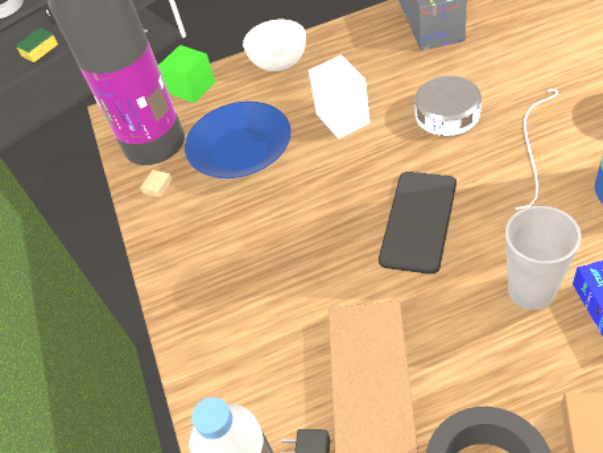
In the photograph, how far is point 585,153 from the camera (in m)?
0.846

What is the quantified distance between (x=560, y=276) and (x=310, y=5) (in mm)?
1741

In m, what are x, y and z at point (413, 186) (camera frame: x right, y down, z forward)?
(0.136, -0.048, 0.845)

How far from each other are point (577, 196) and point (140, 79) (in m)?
0.539

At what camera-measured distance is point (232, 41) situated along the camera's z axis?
7.135 ft

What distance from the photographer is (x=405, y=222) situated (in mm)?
813

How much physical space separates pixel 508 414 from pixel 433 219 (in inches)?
10.53

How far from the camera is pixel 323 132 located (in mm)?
941

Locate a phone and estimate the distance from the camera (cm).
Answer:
(418, 222), 81.0 cm

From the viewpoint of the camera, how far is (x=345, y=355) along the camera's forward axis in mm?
701

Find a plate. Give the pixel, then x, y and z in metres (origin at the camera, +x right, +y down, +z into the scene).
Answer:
(238, 139), at (-0.085, -0.118, 0.953)

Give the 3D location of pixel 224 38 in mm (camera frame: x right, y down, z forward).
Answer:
(-235, -578, 2189)

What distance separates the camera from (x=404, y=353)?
2.271ft

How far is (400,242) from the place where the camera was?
79.6 centimetres

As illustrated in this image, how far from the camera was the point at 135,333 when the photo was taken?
1.554 metres

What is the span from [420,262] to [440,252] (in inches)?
1.00

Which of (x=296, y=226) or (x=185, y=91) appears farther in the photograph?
(x=185, y=91)
